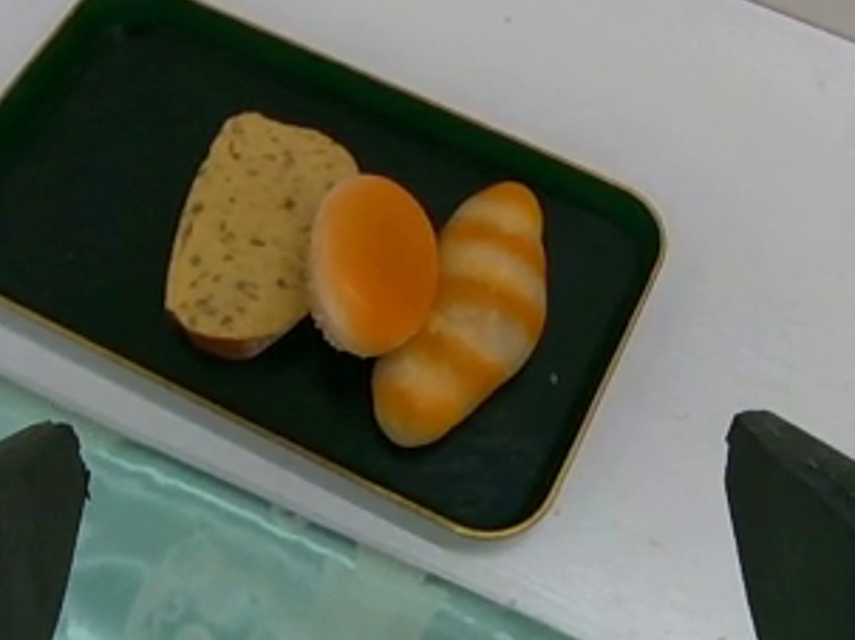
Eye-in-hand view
**what length is the dark green gold-rimmed rectangular tray**
around 314mm

**Work out how far the bread at (239,295) is from the camera's viewpoint.**
Depth: 484mm.

